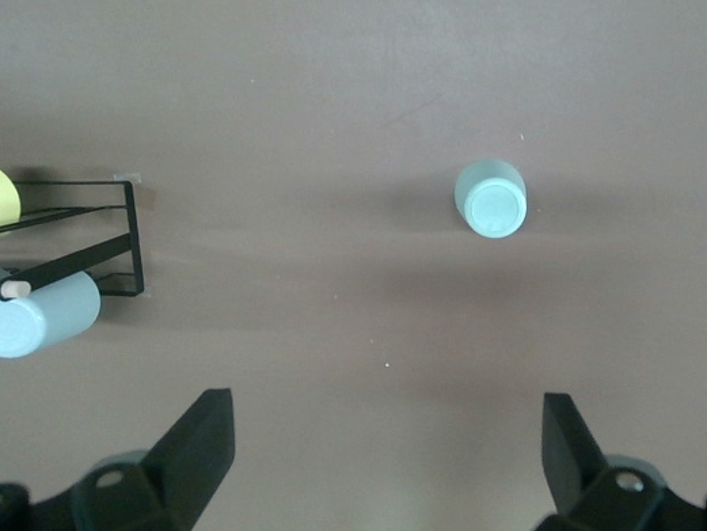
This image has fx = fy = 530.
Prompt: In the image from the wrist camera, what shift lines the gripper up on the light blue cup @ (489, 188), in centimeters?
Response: right 6.8 centimeters, up 4.7 centimeters

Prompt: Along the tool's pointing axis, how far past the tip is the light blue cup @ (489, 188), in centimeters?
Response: 31.5 centimeters

